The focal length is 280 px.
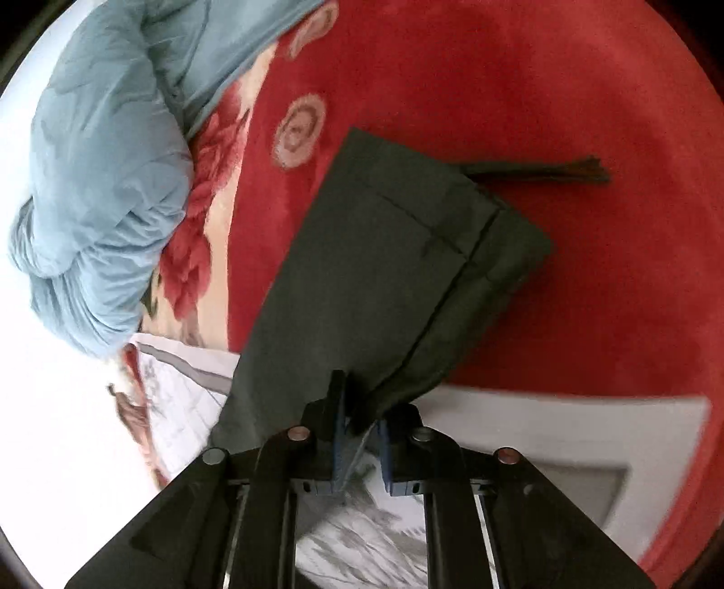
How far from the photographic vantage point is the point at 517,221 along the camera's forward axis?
0.078 meters

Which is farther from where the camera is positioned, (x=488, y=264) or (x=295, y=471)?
(x=488, y=264)

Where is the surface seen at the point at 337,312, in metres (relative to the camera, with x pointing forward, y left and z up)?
(0.115, 0.009, -0.003)

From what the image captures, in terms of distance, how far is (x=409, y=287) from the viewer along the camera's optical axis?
0.318ft

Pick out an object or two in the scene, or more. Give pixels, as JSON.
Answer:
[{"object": "white patterned sheet", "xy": [543, 435]}, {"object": "thin dark strap", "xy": [543, 172]}, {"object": "crumpled light blue quilt", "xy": [104, 181]}, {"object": "red floral blanket", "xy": [566, 100]}]

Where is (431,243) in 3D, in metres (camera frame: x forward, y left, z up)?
(0.093, -0.025, 0.021)

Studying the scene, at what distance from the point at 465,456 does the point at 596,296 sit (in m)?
0.070

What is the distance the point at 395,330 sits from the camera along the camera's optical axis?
0.099 meters

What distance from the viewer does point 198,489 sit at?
4.7cm

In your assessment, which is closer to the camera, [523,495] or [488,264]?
[523,495]

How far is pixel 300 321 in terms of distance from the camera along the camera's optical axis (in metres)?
0.126

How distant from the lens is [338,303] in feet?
0.377

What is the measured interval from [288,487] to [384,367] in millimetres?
58

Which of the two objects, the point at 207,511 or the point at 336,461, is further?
the point at 336,461

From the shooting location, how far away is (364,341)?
0.348 ft

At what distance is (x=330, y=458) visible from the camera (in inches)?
2.52

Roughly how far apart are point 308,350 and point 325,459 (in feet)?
0.209
